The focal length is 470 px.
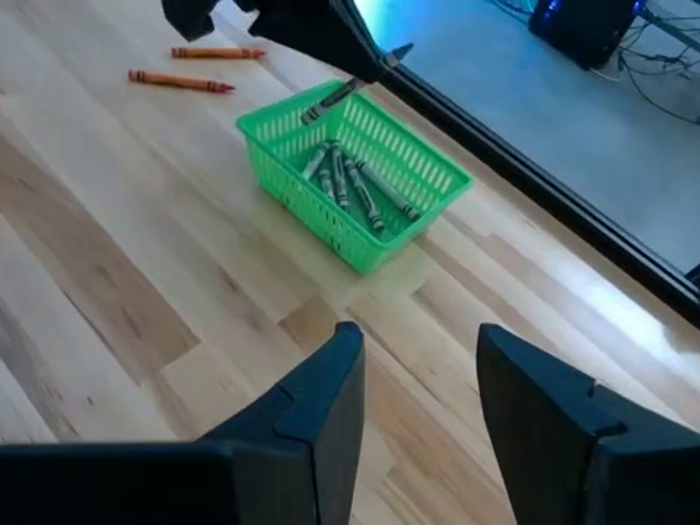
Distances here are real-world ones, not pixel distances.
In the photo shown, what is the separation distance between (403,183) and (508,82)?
220.9 centimetres

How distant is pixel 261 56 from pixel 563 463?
51.8cm

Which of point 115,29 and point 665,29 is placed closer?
point 115,29

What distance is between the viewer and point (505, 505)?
278mm

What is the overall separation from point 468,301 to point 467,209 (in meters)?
0.10

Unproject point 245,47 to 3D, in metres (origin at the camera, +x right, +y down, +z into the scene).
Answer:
(-0.109, -0.228, 0.508)

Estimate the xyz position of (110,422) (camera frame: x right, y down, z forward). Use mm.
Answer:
(-131, 88, 269)

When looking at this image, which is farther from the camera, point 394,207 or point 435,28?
point 435,28

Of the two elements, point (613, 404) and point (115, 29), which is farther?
point (115, 29)

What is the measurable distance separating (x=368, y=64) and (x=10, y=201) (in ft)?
0.86

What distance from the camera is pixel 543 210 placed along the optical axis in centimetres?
44.5

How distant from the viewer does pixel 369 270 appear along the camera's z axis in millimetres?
347

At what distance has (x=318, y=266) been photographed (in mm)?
357

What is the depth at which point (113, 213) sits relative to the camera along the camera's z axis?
351mm

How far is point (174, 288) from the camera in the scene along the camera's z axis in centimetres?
32.5

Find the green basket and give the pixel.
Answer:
(419, 204)

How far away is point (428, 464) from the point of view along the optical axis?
285 mm

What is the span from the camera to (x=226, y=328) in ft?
1.03
